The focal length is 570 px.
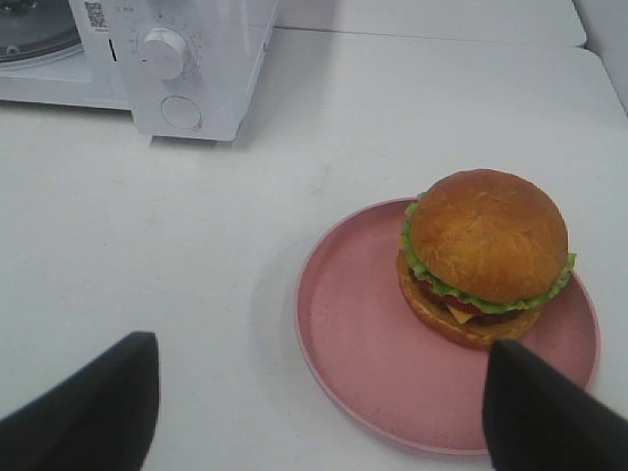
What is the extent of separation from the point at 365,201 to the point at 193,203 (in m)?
0.15

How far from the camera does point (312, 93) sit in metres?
0.60

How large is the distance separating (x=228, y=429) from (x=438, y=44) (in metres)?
0.51

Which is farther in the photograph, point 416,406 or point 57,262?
point 57,262

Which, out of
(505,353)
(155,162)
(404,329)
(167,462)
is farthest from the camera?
(155,162)

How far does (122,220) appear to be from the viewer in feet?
1.58

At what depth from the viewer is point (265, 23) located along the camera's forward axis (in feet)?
2.01

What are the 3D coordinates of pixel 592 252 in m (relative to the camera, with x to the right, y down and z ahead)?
(0.224, 0.014, 0.454)

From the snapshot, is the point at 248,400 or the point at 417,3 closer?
the point at 248,400

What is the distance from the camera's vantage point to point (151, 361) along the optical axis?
0.372 feet

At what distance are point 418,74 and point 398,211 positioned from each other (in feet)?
0.80

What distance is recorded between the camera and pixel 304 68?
634mm

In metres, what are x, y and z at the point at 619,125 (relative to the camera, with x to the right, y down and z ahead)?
(0.306, -0.110, 0.564)

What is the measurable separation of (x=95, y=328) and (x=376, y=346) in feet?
0.65

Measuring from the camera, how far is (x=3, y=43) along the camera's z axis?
554mm

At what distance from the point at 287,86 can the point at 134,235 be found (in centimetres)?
24.5

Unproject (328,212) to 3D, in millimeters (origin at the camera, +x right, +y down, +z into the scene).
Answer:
(13, -20, 486)

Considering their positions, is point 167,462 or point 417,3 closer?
point 167,462

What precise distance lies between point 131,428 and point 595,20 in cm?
73.7

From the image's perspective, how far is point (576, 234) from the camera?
18.41 inches

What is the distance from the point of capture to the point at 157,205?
49.3 centimetres

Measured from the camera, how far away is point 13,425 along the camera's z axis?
0.08m

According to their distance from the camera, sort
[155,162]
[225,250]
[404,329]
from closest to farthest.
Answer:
1. [404,329]
2. [225,250]
3. [155,162]
